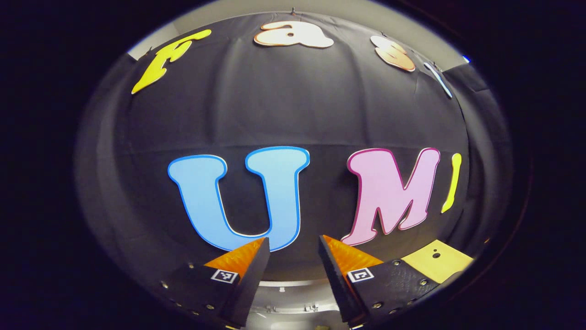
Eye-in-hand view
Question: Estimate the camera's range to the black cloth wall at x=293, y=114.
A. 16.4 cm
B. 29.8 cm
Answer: B

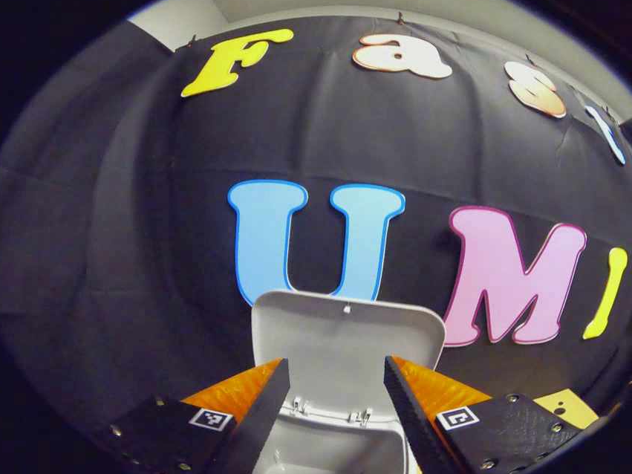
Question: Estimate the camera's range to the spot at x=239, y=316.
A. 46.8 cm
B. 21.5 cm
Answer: A

